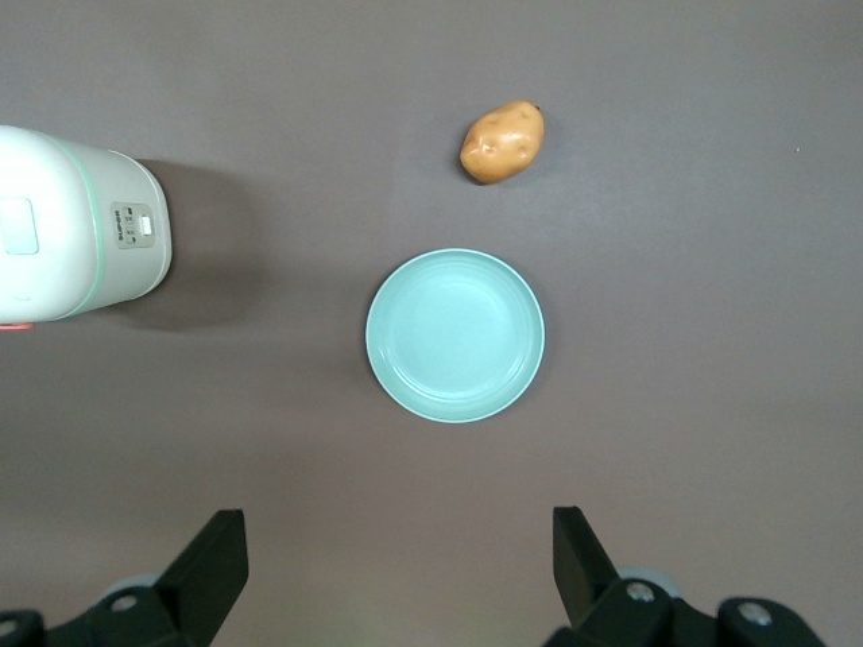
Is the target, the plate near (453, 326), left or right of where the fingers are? I'm going with right.
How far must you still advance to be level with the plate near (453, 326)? Still 44 cm.
